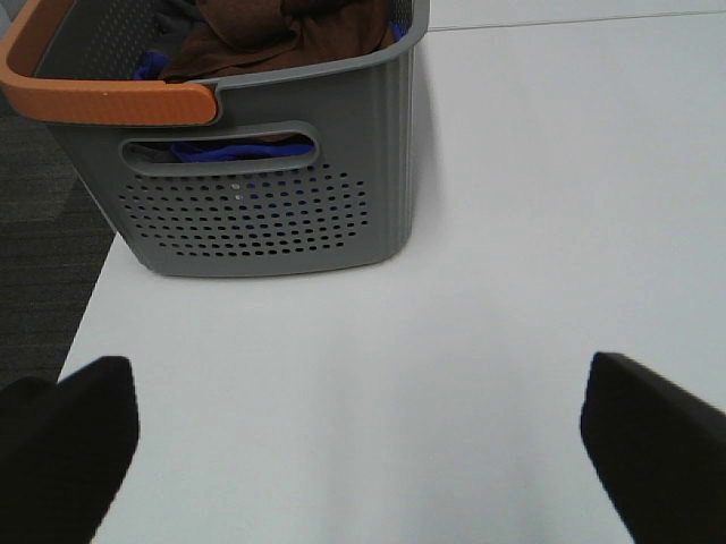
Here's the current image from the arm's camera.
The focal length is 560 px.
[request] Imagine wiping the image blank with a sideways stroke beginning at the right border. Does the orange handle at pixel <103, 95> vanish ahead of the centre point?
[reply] no
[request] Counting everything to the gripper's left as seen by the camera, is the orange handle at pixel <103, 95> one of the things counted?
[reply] yes
